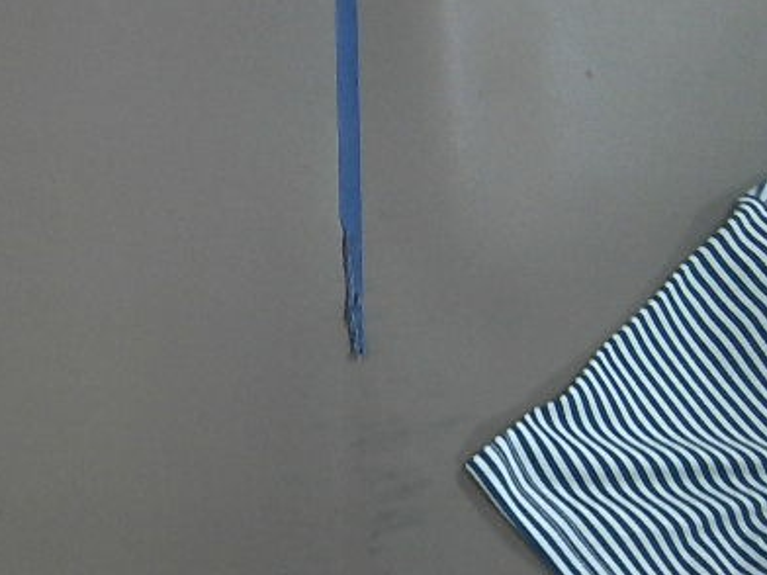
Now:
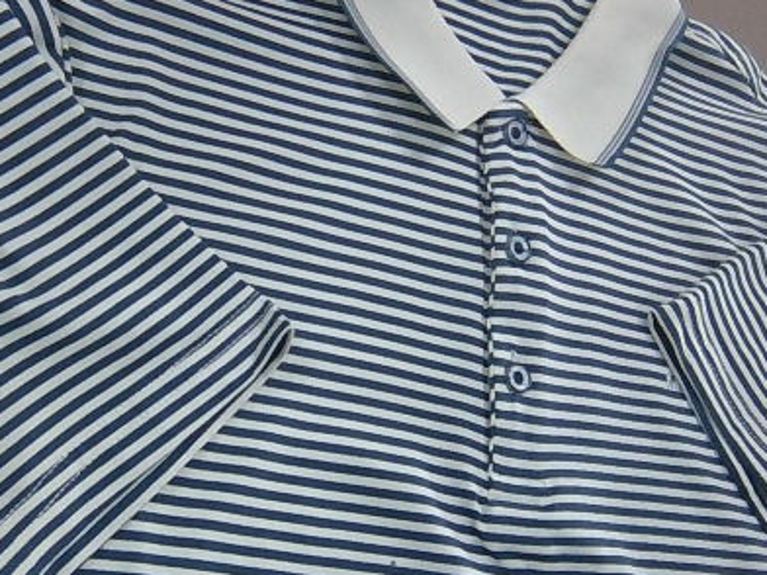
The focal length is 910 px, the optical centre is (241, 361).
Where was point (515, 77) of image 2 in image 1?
out of view
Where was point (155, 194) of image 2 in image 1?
out of view
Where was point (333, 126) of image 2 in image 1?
out of view
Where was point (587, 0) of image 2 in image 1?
out of view
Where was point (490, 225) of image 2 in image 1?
out of view
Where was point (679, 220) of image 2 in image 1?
out of view
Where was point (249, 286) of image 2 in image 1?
out of view
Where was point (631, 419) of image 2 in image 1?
out of view
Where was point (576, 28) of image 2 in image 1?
out of view
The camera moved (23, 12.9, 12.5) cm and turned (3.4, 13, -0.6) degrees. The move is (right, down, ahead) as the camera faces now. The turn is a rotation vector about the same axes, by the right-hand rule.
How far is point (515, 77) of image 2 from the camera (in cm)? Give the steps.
Match in image 1: out of view, so can't triangulate
Estimated depth ≈ 37.7 cm
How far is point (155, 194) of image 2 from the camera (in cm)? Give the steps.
Match in image 1: out of view, so can't triangulate
Estimated depth ≈ 30.1 cm
